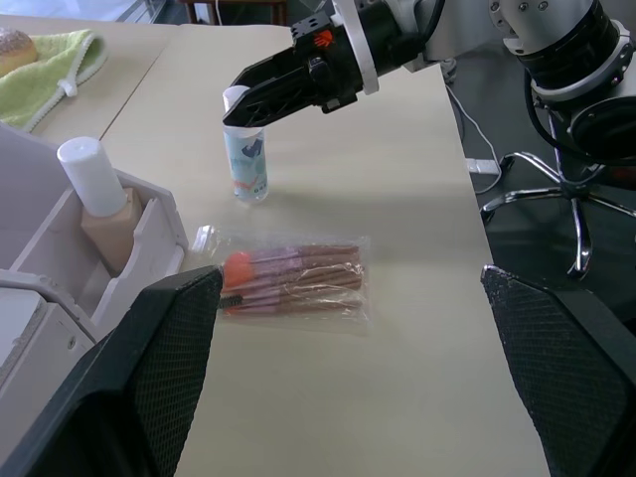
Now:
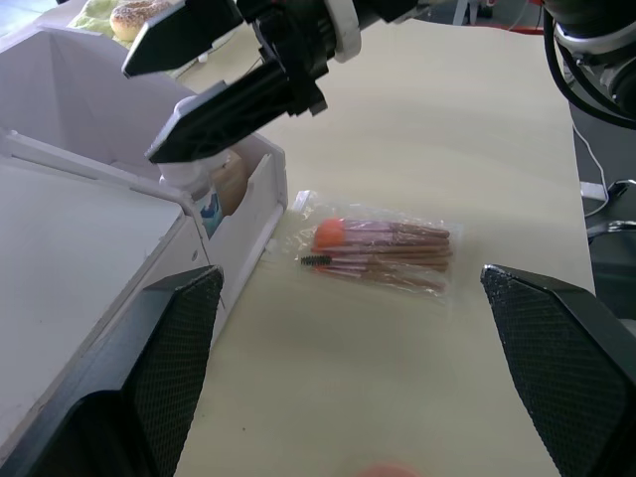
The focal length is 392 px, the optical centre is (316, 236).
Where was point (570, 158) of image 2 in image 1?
[459, 153]
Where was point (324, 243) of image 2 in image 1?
[232, 282]
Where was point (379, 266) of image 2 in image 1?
[292, 296]
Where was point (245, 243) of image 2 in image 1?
hidden
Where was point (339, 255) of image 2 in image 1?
[250, 292]
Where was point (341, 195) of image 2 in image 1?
[244, 225]
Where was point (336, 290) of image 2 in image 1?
[251, 331]
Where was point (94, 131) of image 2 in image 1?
out of view
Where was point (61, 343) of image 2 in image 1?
out of view
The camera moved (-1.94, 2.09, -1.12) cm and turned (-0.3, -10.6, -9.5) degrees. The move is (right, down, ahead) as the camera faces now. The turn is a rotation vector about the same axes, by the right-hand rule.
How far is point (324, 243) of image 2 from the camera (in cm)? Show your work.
In image 1: (232, 282)
Lens distortion: small
With the camera's turn undone = (232, 282) rotated by (0.3, 10.6, 9.5) degrees = (299, 271)
Shift in y = 271 - 243 = 28 px
Pixels from centre = 271 - 236 = 35 px
Depth = (focal length * move down - pixels from centre * move ahead) / shift = (392 * 2.09 - 35 * (-1.12)) / 28 = (819.28 - (-39.2)) / 28 = 858.48 / 28 = 30.7 cm
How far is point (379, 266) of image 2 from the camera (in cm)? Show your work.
In image 1: (292, 296)
Lens distortion: small
With the camera's turn undone = (292, 296) rotated by (0.3, 10.6, 9.5) degrees = (355, 295)
Shift in y = 295 - 266 = 29 px
Pixels from centre = 295 - 236 = 59 px
Depth = (focal length * move down - pixels from centre * move ahead) / shift = (392 * 2.09 - 59 * (-1.12)) / 29 = (819.28 - (-66.08)) / 29 = 885.36 / 29 = 30.5 cm
